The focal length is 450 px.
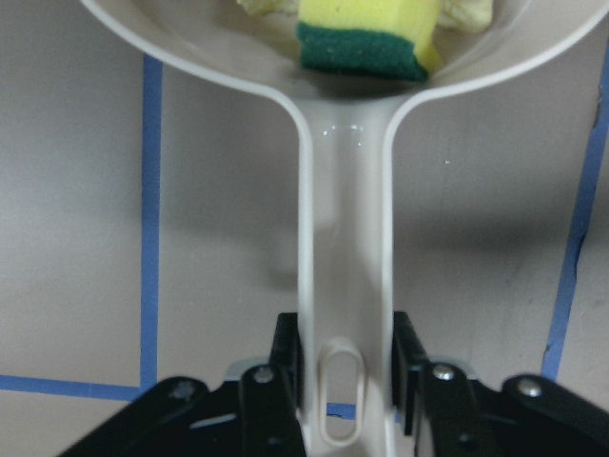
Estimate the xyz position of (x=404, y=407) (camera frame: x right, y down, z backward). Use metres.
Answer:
(0.025, 0.050, -0.122)

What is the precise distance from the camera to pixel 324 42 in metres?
0.183

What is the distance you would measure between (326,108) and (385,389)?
10.0cm

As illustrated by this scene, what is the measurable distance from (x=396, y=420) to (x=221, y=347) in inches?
5.33

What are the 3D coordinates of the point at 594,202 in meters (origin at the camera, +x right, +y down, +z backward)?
(0.155, -0.014, -0.244)

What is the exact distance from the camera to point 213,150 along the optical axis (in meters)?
0.239

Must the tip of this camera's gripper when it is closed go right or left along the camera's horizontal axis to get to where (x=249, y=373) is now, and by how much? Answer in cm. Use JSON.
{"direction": "left", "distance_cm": 2.7}

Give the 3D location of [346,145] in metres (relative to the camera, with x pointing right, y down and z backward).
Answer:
(0.013, -0.030, -0.164)

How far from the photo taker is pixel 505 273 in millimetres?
251

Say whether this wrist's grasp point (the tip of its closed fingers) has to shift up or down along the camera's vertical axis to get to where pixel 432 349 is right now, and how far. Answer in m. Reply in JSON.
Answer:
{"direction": "down", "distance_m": 0.033}

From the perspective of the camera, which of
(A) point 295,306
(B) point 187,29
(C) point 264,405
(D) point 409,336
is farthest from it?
(A) point 295,306

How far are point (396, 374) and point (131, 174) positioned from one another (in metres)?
0.178

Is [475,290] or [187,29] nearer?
[187,29]

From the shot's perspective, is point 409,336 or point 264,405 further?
point 409,336

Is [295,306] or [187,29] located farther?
[295,306]

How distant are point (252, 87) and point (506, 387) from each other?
4.70 inches

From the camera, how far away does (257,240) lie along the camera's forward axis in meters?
0.247

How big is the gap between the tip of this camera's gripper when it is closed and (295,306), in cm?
9.8

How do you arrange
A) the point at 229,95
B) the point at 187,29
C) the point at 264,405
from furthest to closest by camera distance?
the point at 229,95 > the point at 187,29 > the point at 264,405

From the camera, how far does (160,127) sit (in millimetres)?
236

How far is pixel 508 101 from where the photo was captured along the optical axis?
234 millimetres

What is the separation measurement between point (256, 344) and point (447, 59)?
0.181 m

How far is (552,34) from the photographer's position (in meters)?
0.167

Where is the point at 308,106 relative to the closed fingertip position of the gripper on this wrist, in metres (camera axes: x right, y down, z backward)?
(-0.013, -0.082, -0.001)

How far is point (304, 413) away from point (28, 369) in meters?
0.203

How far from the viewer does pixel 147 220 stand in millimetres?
245

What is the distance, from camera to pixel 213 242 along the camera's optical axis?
248 mm
